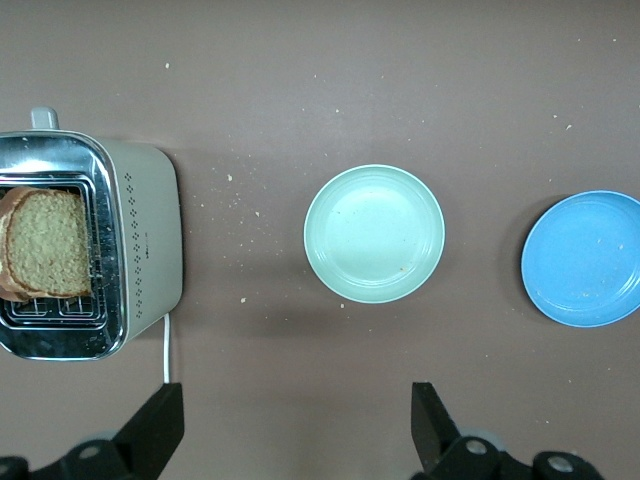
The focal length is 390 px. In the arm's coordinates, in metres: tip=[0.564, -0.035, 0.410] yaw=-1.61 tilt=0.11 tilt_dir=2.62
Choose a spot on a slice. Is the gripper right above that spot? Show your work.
Slice: pixel (43, 224)
Going straight down, the gripper lands at: (330, 234)
Error right in the picture ≈ -0.267 m
Error up in the picture ≈ 0.049 m
Picture right, in the arm's axes = (cos(yaw), sin(yaw)) = (cos(-1.61), sin(-1.61)) = (-0.039, -0.999)
Picture up, in the arm's axes = (-sin(yaw), cos(yaw)) = (0.999, -0.039)
Move = error right × picture right + error up × picture up = -0.267 × (-0.039, -0.999) + 0.049 × (0.999, -0.039) = (0.059, 0.265) m
New position = tip + move = (0.564, -0.035) + (0.059, 0.265) = (0.623, 0.230) m
Distance to move = √(0.059² + 0.265²) = 0.271 m
Lined up (within 0.02 m)? 0.271 ≥ 0.02, so no
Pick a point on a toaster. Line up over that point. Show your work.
Toaster: pixel (125, 182)
Going straight down, the gripper lands at: (330, 234)
Error right in the picture ≈ -0.215 m
Error up in the picture ≈ 0.086 m
Picture right, in the arm's axes = (cos(yaw), sin(yaw)) = (cos(-1.61), sin(-1.61)) = (-0.039, -0.999)
Picture up, in the arm's axes = (-sin(yaw), cos(yaw)) = (0.999, -0.039)
Move = error right × picture right + error up × picture up = -0.215 × (-0.039, -0.999) + 0.086 × (0.999, -0.039) = (0.094, 0.211) m
New position = tip + move = (0.564, -0.035) + (0.094, 0.211) = (0.658, 0.176) m
Distance to move = √(0.094² + 0.211²) = 0.231 m
Already lined up (within 0.02 m)? 0.231 ≥ 0.02, so no
